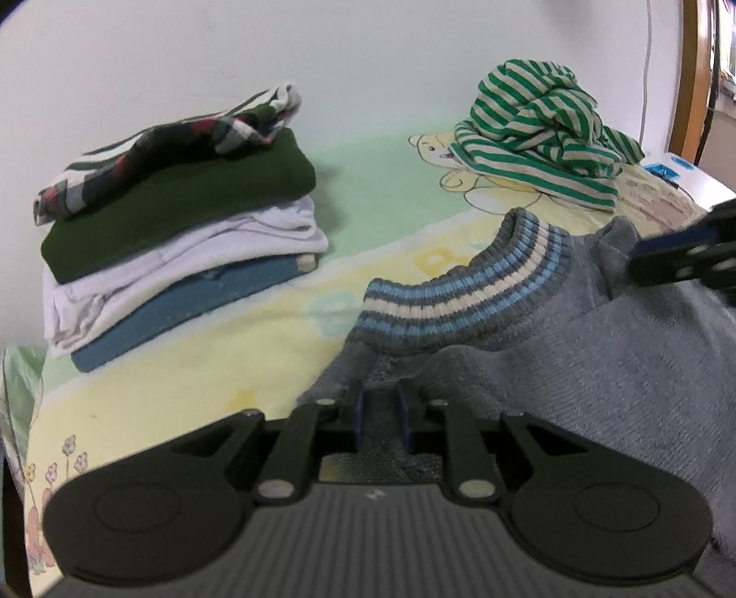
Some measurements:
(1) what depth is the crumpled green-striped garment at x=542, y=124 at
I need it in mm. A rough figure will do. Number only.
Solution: 310
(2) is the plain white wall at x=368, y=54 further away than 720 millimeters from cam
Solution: No
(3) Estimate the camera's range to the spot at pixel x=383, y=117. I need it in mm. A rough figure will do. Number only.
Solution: 435
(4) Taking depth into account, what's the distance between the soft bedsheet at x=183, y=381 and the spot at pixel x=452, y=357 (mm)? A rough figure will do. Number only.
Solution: 167
